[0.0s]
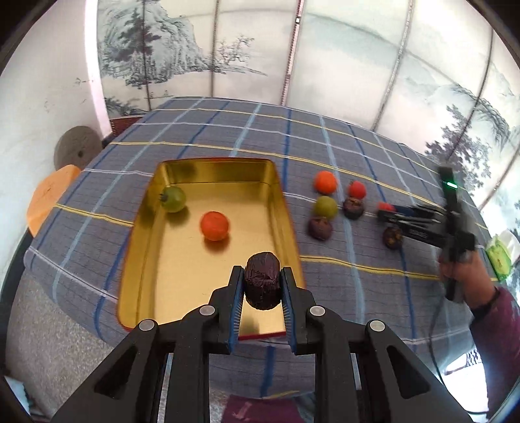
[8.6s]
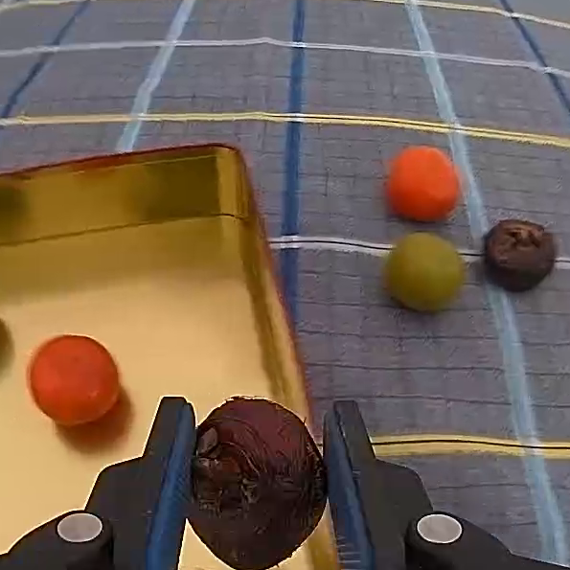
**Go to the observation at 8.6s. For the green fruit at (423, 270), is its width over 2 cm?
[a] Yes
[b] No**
[a]

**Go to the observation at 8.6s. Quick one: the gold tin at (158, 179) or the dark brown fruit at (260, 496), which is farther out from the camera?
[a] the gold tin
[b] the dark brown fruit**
[a]

